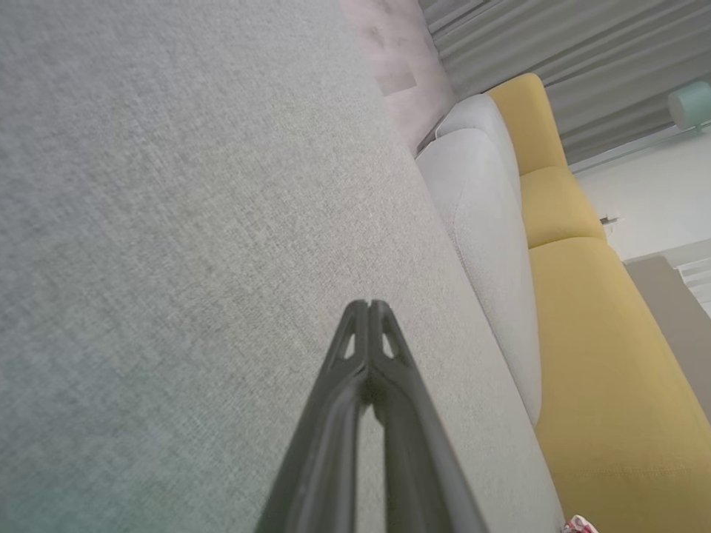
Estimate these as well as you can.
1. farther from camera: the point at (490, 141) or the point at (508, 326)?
point at (490, 141)
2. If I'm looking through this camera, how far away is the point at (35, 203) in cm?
10.0
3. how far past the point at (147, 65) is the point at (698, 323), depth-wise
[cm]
107.3
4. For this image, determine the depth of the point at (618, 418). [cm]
75.6
